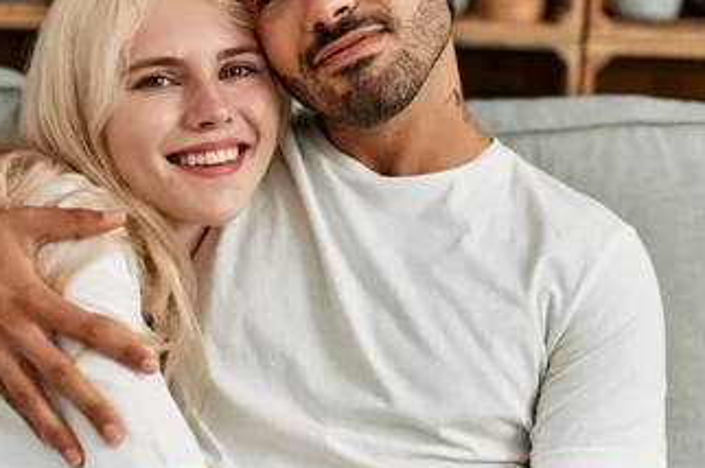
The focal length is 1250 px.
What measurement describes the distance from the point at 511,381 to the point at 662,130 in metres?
0.44

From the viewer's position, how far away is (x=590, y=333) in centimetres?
120

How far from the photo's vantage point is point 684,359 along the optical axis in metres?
1.39

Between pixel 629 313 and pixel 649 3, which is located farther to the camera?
pixel 649 3

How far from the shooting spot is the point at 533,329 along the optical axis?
1.21m

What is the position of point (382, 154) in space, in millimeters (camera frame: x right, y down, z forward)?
(31, -85, 1333)

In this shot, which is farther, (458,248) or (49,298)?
(458,248)

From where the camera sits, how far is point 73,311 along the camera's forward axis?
104 centimetres

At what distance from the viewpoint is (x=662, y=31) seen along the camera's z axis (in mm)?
2013

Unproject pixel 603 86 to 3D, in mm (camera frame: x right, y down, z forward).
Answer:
(487, -287, 2430)

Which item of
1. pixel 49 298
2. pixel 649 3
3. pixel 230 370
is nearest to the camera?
pixel 49 298

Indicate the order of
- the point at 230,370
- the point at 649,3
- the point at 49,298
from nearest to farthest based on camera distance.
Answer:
1. the point at 49,298
2. the point at 230,370
3. the point at 649,3

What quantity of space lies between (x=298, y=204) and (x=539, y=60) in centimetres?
121

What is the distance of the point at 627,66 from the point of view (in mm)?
2427

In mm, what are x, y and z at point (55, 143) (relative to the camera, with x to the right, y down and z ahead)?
(-294, -90, 1235)

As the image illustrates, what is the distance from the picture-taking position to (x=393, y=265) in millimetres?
1258

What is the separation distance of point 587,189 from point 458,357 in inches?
12.9

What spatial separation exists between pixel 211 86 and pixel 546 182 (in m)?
0.36

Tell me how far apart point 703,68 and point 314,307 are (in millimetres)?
1427

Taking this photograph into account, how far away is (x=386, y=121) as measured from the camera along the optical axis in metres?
1.26

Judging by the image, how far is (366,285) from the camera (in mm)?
1260

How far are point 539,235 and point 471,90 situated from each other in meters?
1.21
